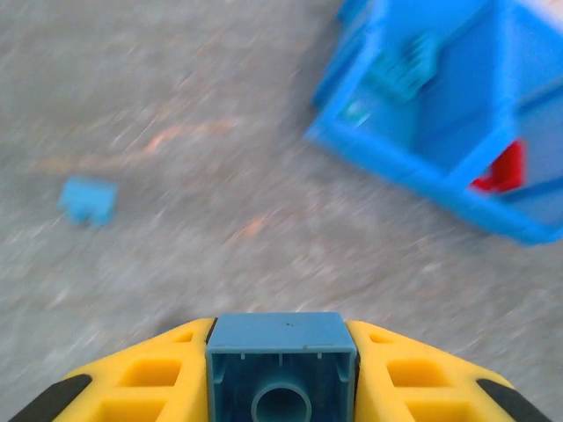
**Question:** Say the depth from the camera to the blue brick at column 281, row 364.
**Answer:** 74 mm

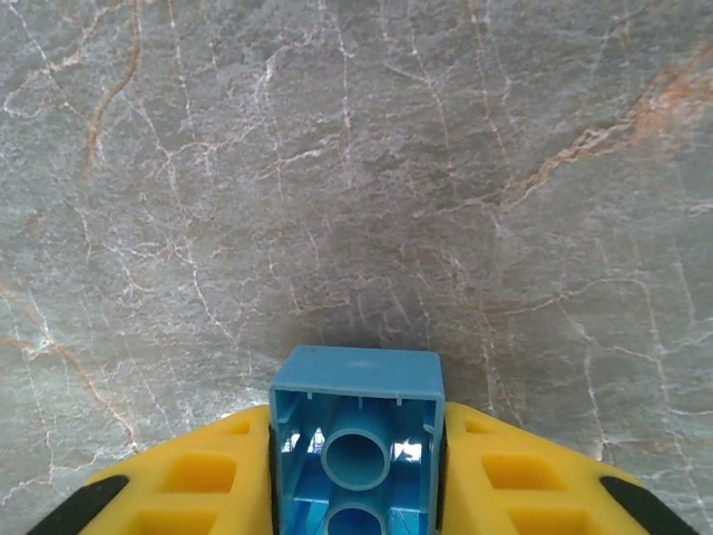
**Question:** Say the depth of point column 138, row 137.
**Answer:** 100 mm

